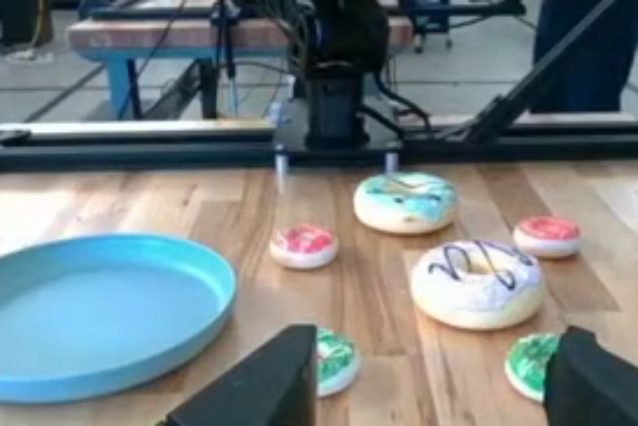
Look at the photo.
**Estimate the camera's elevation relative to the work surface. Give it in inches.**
Approx. 9.7 inches

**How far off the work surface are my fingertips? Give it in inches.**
Approx. 7.2 inches

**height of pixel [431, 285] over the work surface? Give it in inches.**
Approx. 0.9 inches

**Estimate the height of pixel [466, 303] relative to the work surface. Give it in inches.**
Approx. 0.8 inches

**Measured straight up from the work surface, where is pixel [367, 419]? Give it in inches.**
Approx. 0.0 inches

